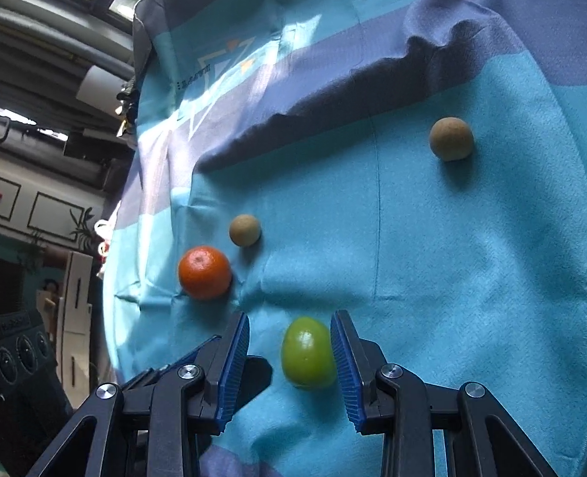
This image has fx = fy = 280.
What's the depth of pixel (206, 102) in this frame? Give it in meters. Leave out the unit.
0.393
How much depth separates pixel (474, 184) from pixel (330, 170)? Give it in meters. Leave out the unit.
0.069
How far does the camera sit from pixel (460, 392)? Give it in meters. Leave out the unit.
0.063
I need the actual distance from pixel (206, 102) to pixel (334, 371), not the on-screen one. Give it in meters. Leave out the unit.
0.410
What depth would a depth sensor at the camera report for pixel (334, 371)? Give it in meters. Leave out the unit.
0.140
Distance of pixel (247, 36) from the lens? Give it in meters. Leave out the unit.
0.376
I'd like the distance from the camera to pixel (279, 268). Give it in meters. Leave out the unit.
0.201
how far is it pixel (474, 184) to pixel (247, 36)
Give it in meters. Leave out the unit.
0.424
